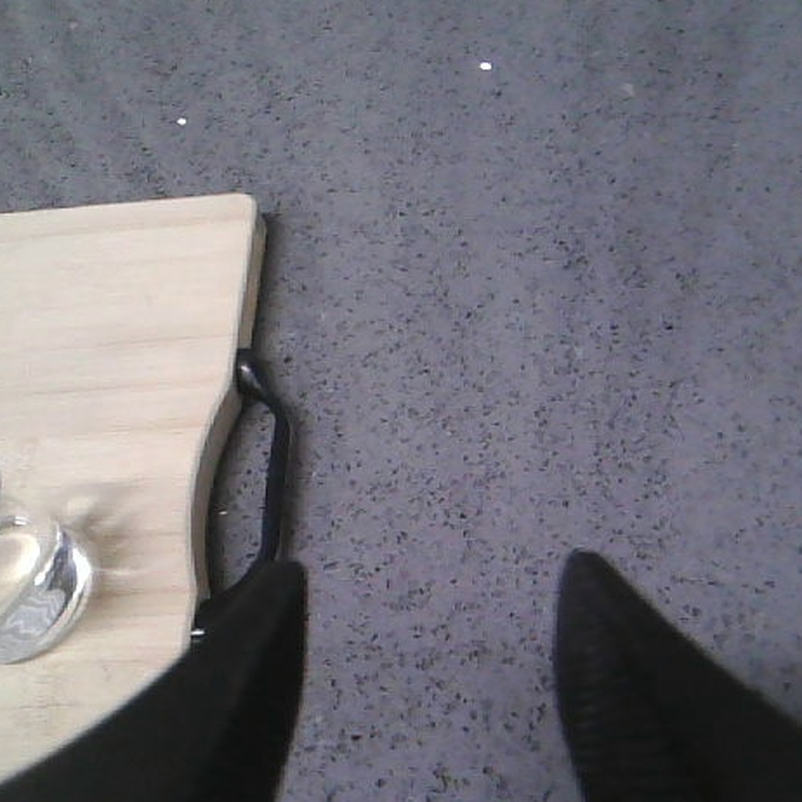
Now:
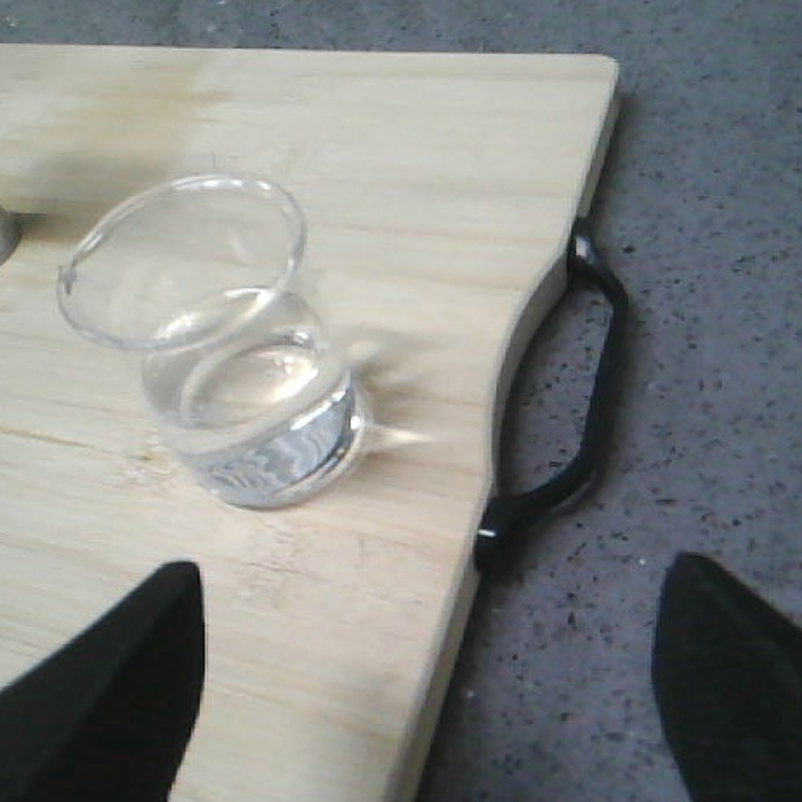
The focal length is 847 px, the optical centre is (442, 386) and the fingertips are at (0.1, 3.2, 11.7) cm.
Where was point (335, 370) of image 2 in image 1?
[54, 542]
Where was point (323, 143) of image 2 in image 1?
[15, 312]
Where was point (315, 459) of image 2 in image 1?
[56, 611]
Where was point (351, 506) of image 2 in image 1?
[91, 640]
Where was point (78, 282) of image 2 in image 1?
out of view
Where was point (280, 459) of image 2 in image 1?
[25, 625]
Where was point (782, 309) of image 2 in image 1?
[398, 393]
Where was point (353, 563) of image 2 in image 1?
[101, 685]
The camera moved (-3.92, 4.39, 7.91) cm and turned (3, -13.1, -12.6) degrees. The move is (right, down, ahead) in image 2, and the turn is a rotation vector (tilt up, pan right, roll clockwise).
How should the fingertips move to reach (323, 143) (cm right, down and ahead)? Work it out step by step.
Same point in image 1: (15, 312)
Lens distortion: small
With the camera's turn undone = (15, 312) rotated by (-3, 13.1, 12.6) degrees = (255, 297)
Shift in y = 297 - 143 = 154 px
Pixels from centre = 297 - 386 = -89 px
Depth = (focal length * move down - pixels from centre * move ahead) / shift = (847 * 4.39 - (-89) * 7.91) / 154 = (3718.33 - (-703.99)) / 154 = 4422.32 / 154 = 28.7 cm
Right of the camera = (x - centre x) * depth / focal length = (323 - 442) * 28.7 / 847 = -4.0 cm
Down from the camera = (y - centre y) * depth / focal length = (143 - 386) * 28.7 / 847 = -8.2 cm
From the fingertips = (right, down, depth) - fingertips = (-4.0, -8.2, 28.7) - (0.1, 3.2, 11.7) = (-4.1, -11.4, 17.0) cm
Is that point where the fingertips would close? no
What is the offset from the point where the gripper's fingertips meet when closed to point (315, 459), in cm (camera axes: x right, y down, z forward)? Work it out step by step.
Same point in image 1: (56, 611)
Lens distortion: small
With the camera's turn undone = (56, 611) rotated by (-3, 13.1, 12.6) degrees = (226, 575)
Shift in y = 575 - 459 = 116 px
Pixels from centre = 575 - 386 = 189 px
Depth = (focal length * move down - pixels from centre * move ahead) / shift = (847 * 4.39 - 189 * 7.91) / 116 = (3718.33 - 1494.99) / 116 = 2223.34 / 116 = 19.2 cm
Right of the camera = (x - centre x) * depth / focal length = (315 - 442) * 19.2 / 847 = -2.9 cm
Down from the camera = (y - centre y) * depth / focal length = (459 - 386) * 19.2 / 847 = 1.7 cm
From the fingertips = (right, down, depth) - fingertips = (-2.9, 1.7, 19.2) - (0.1, 3.2, 11.7) = (-3.0, -1.5, 7.5) cm
Is that point where the fingertips would close? no
